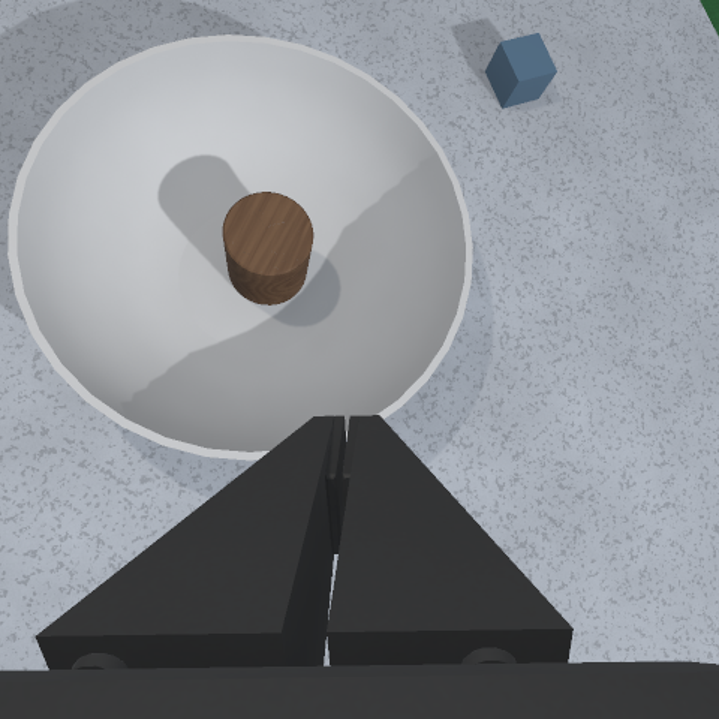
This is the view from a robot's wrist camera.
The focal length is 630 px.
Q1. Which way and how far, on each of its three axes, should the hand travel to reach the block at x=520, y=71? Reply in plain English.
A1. Getting the fingertips onto the block at x=520, y=71 requires moving 0.073 m to the right, 0.048 m up and 0.269 m forward.

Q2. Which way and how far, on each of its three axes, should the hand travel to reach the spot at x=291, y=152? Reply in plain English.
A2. Getting the fingertips onto the spot at x=291, y=152 requires moving 0.043 m to the left, 0.015 m up and 0.222 m forward.

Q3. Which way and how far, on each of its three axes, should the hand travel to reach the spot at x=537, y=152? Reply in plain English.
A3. Getting the fingertips onto the spot at x=537, y=152 requires moving 0.086 m to the right, 0.007 m up and 0.271 m forward.

